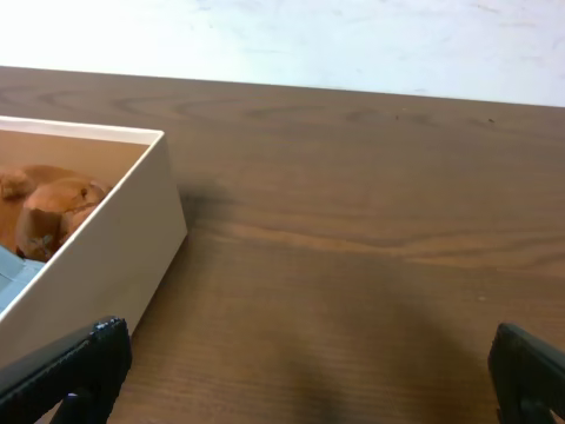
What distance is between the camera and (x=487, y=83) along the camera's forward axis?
0.544 metres

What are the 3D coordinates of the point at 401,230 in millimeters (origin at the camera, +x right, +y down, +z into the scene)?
(111, 17, 347)

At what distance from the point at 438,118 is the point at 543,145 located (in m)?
0.134

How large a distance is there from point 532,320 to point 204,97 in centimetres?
49.4

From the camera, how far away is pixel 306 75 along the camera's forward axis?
0.575 m

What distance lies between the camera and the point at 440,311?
0.279m

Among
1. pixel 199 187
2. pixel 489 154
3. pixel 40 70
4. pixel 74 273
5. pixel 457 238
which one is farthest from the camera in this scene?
pixel 40 70

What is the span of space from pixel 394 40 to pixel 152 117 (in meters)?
0.352

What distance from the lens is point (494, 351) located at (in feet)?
0.297

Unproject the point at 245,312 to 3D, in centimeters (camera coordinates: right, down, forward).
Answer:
(-2.7, 7.4, 28.4)

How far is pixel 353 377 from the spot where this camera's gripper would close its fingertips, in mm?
170

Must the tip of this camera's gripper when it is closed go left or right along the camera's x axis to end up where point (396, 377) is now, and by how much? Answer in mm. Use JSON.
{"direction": "right", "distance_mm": 68}

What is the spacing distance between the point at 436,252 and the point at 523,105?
0.374m

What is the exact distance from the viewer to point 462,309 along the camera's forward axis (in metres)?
0.280

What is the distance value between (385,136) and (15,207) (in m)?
0.390

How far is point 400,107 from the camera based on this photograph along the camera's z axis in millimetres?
543

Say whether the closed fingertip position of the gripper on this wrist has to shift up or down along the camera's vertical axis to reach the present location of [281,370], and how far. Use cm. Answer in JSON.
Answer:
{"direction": "down", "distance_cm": 6.9}

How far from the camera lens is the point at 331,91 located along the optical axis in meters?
0.585

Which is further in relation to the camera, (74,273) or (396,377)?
(396,377)

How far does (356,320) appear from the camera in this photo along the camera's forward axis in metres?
0.276

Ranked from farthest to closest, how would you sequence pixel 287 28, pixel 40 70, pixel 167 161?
pixel 40 70 > pixel 287 28 > pixel 167 161

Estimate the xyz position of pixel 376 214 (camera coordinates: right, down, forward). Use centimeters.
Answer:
(9.1, 0.3, 36.4)

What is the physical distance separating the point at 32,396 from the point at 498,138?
0.532 m

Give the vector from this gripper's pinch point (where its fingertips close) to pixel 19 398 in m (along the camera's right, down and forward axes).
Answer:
(-0.048, -0.004, -0.030)

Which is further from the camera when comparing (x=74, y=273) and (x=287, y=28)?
(x=287, y=28)

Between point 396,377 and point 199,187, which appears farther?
point 199,187

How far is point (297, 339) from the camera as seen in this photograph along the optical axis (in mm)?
266
